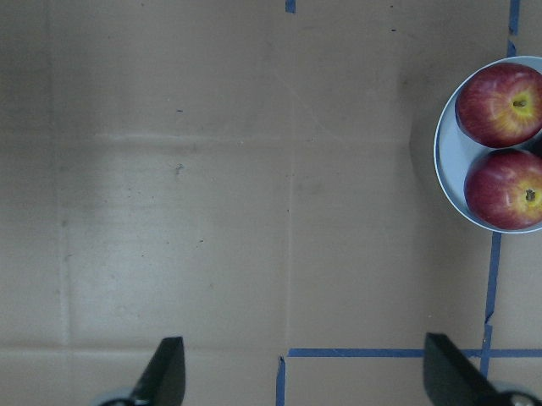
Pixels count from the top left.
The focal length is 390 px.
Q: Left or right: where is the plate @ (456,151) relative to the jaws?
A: right
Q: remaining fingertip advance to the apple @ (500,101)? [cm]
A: 20.7
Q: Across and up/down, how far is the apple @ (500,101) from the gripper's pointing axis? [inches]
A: right: 7.5, up: 5.1
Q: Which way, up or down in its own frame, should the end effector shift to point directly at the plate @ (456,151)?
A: up
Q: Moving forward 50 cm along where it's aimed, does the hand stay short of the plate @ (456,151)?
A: no
